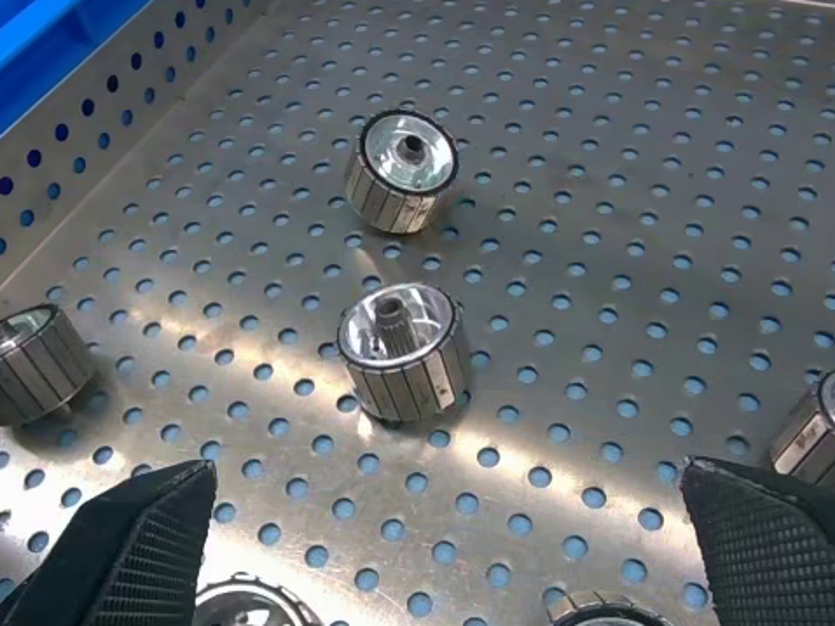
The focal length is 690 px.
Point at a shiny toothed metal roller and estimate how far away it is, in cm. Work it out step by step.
Position in the image: (404, 347)
Edges: (347, 362), (466, 343)
Apparent span = √((466 − 347)² + (362 − 343)²) = 121 px
True span ≈ 3.6 cm
Depth = focal length × true span / apparent span = 690 × 3.6 / 121 = 20.5 cm
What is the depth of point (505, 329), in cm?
23.7
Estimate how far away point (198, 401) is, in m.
0.235
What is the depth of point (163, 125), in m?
0.315
